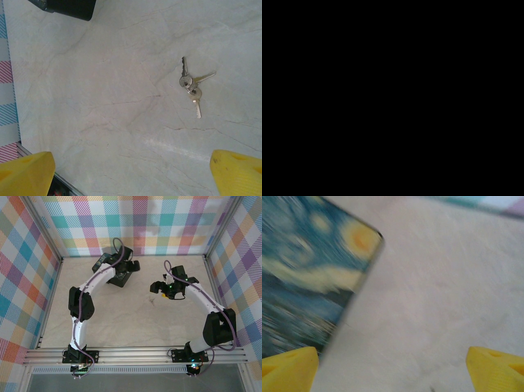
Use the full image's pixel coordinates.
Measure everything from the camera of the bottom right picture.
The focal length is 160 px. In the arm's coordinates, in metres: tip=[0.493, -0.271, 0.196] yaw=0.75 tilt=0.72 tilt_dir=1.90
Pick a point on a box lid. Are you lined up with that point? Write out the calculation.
Box lid: pixel (303, 286)
Spot straight below the gripper: (354, 337)
Gap right in the image: about -0.064 m
Gap up in the image: about 0.059 m
Image right, in the arm's axes = (cos(yaw), sin(yaw)) = (cos(0.75), sin(0.75)) = (0.732, 0.682)
Image up, in the arm's axes = (-sin(yaw), cos(yaw)) = (-0.682, 0.732)
Move = gap right * image right + gap up * image up = -0.064 * (0.732, 0.682) + 0.059 * (-0.682, 0.732) = (-0.087, 0.000) m
Goal = tip + move = (0.493, -0.271) + (-0.087, 0.000) = (0.406, -0.271) m
Length of the move = sqrt((-0.087)^2 + 0.000^2) = 0.087 m
Lined up (within 0.02 m)? 0.087 >= 0.02, so no
